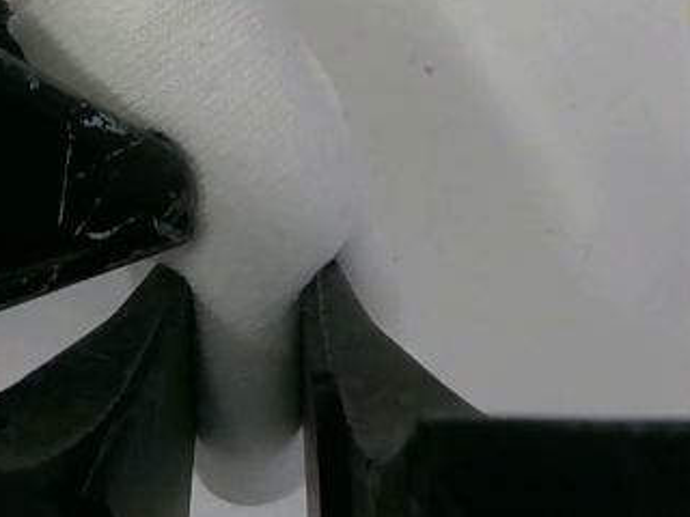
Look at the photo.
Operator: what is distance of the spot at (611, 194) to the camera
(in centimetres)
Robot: The spot at (611, 194) sits about 31.0 centimeters away.
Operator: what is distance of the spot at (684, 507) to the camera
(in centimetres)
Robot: The spot at (684, 507) sits about 3.5 centimeters away.
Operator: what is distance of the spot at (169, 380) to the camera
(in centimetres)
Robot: The spot at (169, 380) sits about 8.9 centimeters away.
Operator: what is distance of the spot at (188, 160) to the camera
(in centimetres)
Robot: The spot at (188, 160) sits about 11.9 centimeters away.
